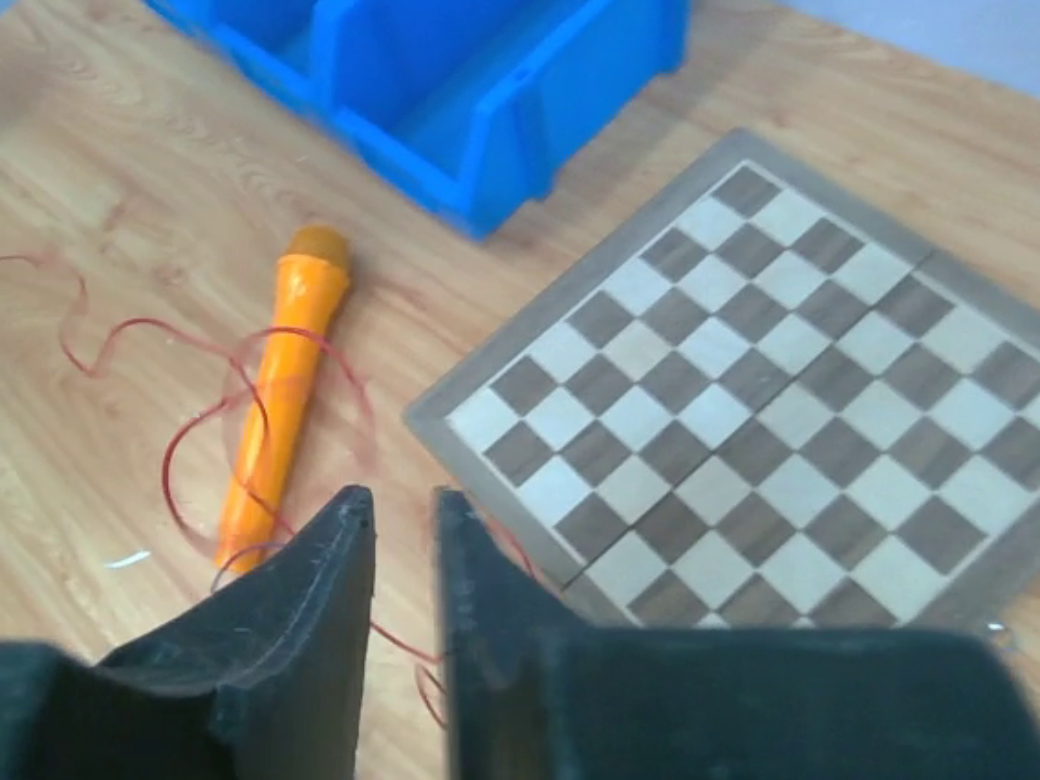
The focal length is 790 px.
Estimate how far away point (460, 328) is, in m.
0.52
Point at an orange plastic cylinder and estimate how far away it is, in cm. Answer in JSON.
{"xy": [314, 262], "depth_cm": 51.3}
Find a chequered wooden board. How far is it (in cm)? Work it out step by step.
Pixel: (779, 431)
Endpoints: (619, 228), (984, 619)
Size in pixels = sqrt((984 - 619)^2 + (619 - 228)^2) = 535 px
Physical size ≈ 28.6 cm
Depth = focal length * physical size / size in pixels = 790 * 28.6 / 535 = 42.2 cm
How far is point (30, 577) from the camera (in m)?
0.53
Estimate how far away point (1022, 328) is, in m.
0.41
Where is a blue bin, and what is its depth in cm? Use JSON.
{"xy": [465, 74], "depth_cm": 60.3}
